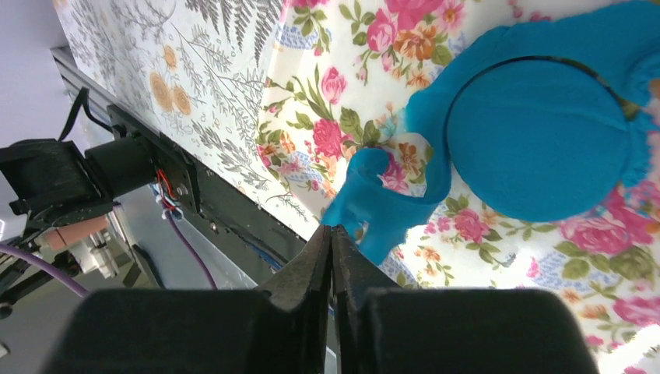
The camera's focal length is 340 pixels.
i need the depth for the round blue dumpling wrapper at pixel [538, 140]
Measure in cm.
About 12.6cm.
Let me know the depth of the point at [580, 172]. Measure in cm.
About 12.2cm.
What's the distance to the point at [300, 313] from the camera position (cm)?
About 4.3cm.
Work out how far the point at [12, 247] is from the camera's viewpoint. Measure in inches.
About 12.2in.
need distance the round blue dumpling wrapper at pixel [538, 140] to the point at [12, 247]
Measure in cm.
About 42.3cm.
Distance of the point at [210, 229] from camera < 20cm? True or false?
False.
